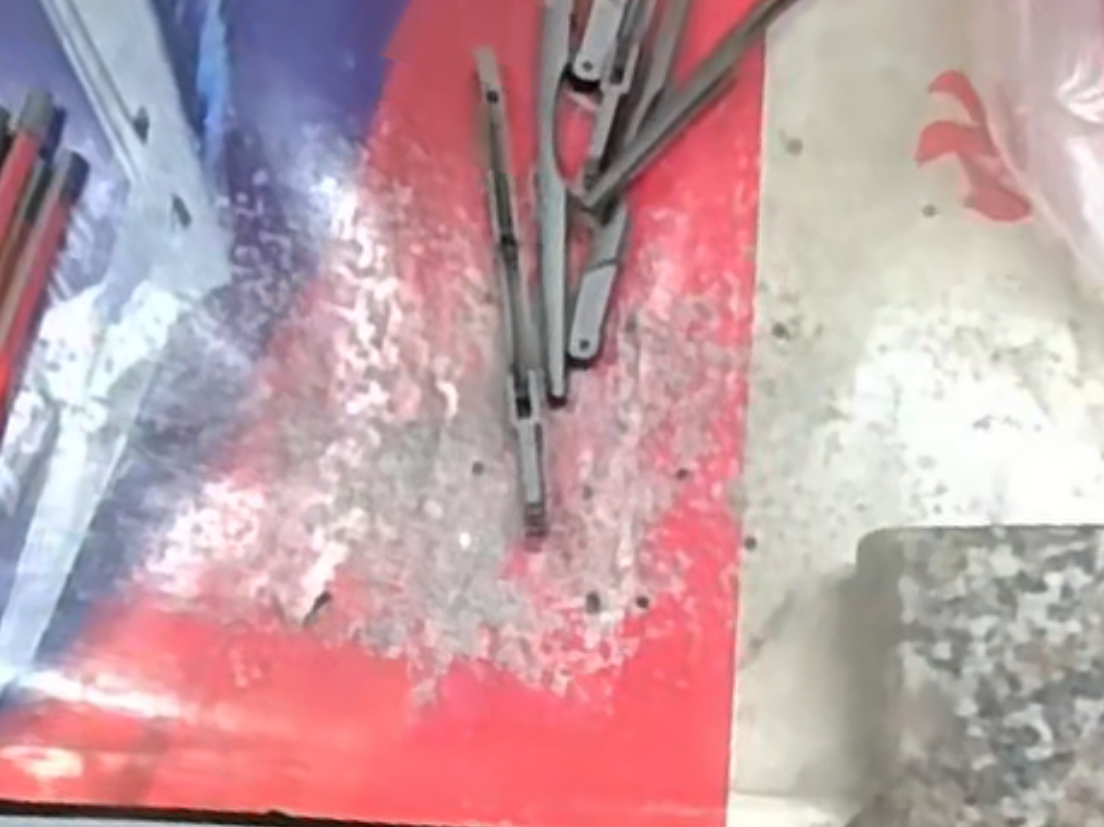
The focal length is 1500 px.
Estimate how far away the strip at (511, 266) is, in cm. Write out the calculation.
Edge pixels: (489, 52), (542, 536)
Physical span ≈ 9.5 cm
Span in pixels = √((542 - 489)² + (536 - 52)²) = 487 px
Depth = focal length × physical span / span in pixels = 1500 × 9.5 / 487 = 29.3 cm
